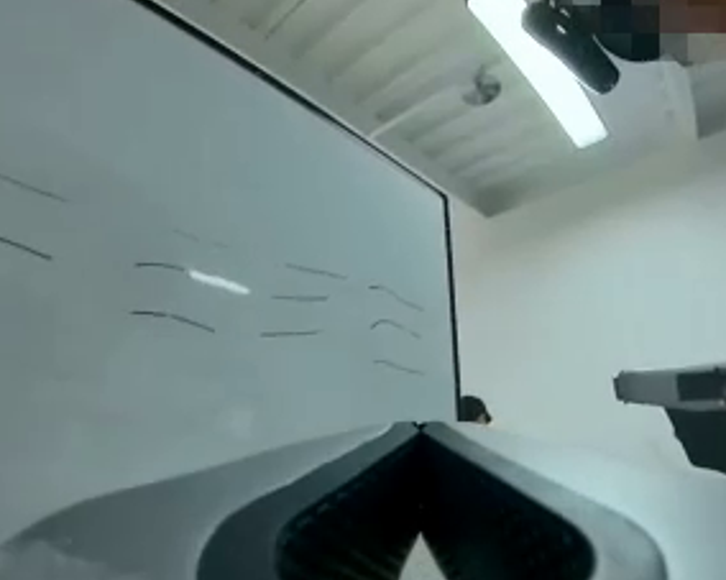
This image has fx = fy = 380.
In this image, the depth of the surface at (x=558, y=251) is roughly 261.7 cm.
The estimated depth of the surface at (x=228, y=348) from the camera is 48.9 cm.
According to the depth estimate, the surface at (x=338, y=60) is 188.5 cm from the camera.
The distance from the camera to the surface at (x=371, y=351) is 67.2 cm.
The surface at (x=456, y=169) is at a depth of 283.5 cm.
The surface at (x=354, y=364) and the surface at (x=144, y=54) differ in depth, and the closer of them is the surface at (x=144, y=54).
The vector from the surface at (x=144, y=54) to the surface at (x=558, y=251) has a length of 278.8 cm.
